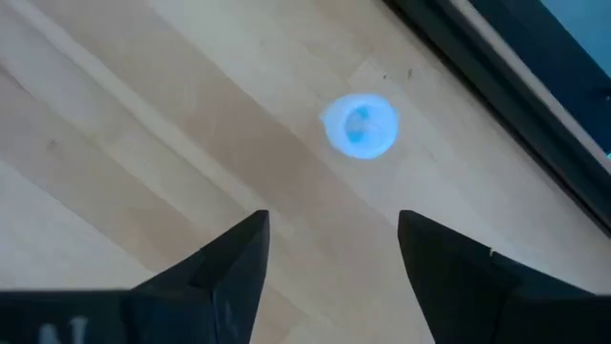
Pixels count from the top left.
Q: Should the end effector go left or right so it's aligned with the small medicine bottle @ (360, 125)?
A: Right
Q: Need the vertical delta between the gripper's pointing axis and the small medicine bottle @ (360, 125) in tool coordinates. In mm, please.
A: 24 millimetres up
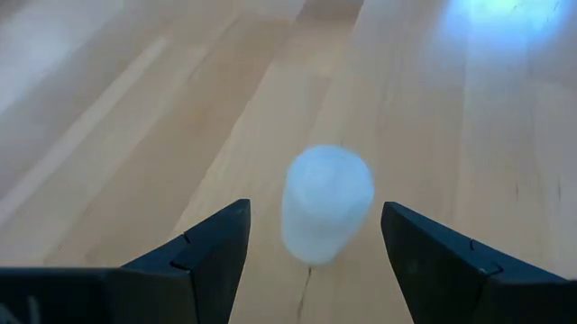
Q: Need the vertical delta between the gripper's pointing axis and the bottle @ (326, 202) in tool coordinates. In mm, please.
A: 6 millimetres up
